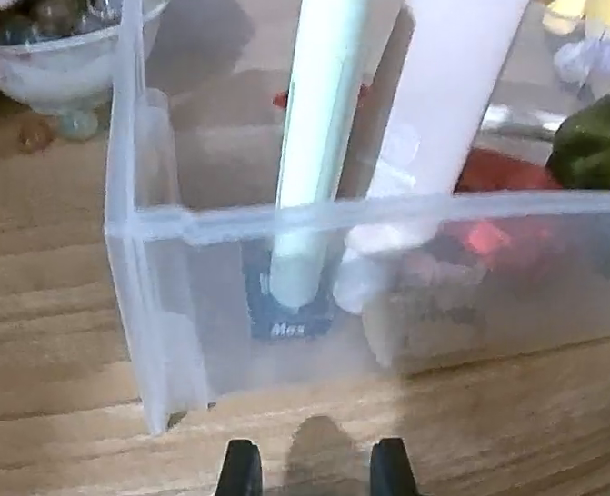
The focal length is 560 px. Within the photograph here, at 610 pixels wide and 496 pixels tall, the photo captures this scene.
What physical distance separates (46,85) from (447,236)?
0.200m

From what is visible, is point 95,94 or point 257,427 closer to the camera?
point 257,427

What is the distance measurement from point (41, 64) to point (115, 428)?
0.535ft

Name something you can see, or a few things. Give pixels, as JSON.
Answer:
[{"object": "clear bin", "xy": [501, 239]}]

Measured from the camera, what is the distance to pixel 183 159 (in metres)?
0.246

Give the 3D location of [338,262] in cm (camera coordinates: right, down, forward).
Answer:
(0.7, 0.3, 12.2)

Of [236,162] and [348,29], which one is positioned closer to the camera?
[348,29]

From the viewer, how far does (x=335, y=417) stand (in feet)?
0.532

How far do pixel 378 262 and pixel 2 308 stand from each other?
135mm

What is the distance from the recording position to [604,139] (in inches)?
7.08

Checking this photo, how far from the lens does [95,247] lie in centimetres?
20.2

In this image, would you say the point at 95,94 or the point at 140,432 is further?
the point at 95,94

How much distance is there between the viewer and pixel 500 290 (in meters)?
0.150

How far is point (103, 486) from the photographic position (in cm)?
13.7

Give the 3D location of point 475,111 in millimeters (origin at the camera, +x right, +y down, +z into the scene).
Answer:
(42, -35, 133)

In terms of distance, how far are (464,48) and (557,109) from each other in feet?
0.741

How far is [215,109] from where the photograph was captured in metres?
0.262

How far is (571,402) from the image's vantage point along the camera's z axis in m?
0.174
